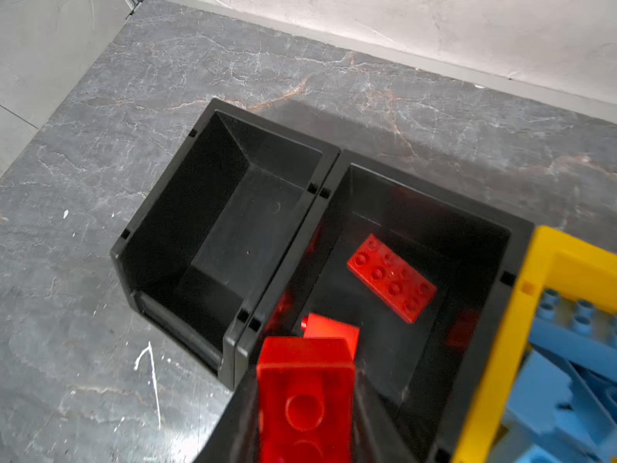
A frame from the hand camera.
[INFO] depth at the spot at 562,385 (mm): 131
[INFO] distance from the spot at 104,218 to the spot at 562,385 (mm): 415
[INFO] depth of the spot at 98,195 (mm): 316
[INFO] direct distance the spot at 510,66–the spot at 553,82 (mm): 42
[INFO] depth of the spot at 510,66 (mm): 270
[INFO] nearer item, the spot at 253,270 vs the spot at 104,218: spot at 253,270
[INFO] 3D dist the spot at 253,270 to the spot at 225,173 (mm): 92
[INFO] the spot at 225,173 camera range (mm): 252
